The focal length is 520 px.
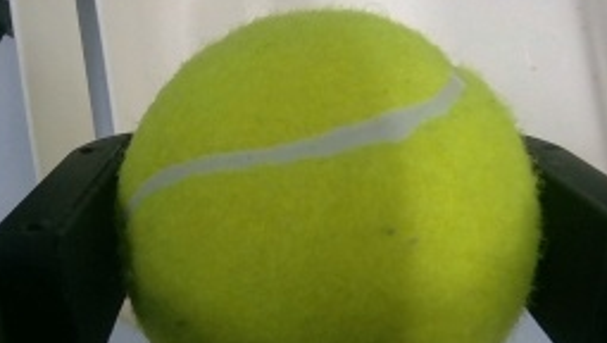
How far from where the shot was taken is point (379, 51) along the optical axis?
7.6cm

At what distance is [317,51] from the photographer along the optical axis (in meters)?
0.075

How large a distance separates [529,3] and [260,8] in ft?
0.470

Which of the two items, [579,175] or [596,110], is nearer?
[579,175]

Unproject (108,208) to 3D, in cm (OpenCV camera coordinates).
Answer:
(-3.3, 0.6, 8.5)

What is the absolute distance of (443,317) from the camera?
68 mm

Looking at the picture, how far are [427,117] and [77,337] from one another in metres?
0.059

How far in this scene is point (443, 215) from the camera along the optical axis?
68 mm

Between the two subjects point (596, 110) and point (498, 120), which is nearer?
point (498, 120)

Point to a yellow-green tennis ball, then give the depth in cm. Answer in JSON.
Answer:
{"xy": [327, 220], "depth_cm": 6.6}

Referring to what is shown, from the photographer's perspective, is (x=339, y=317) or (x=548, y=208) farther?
(x=548, y=208)

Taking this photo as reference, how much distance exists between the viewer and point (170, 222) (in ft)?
0.234

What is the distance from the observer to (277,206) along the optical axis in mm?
67

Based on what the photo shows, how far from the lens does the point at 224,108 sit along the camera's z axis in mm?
72

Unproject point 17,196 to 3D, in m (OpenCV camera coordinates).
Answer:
(-0.154, 0.013, 0.270)

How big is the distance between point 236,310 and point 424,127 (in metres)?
0.035

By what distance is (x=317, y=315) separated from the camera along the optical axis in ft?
0.212
